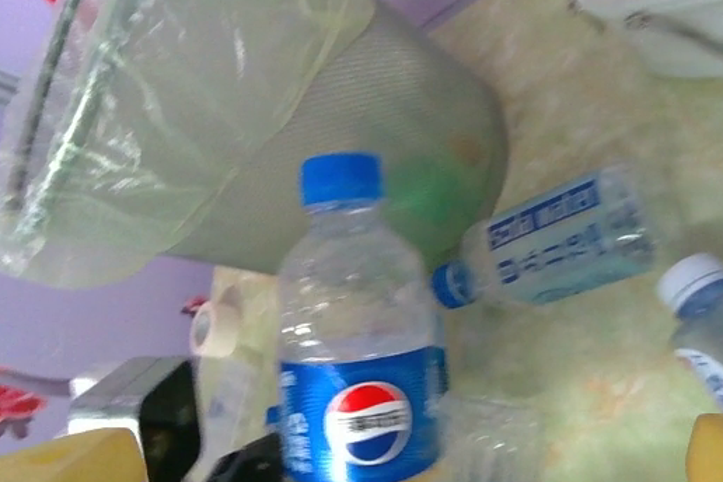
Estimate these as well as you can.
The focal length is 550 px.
### Turn the picture a quarter turn counterclockwise: would the Pepsi bottle at (360, 380) be below or above the blue-labelled bottle at (575, 240)?
below

### Would the Pepsi bottle at (360, 380) need a longer hook than the blue-labelled bottle at (575, 240) to pull it in to the camera?
no

### Starting at the blue-labelled bottle at (575, 240) and applying the offset to the Pepsi bottle at (360, 380) twice, on which side of the Pepsi bottle at (360, 380) do you land, right or left?
left

### Is the right half of the image free of the white cap at (697, 269)?
no

### Which half of the photo, right or left, would you crop off to keep the white cap at (697, 269)?
left

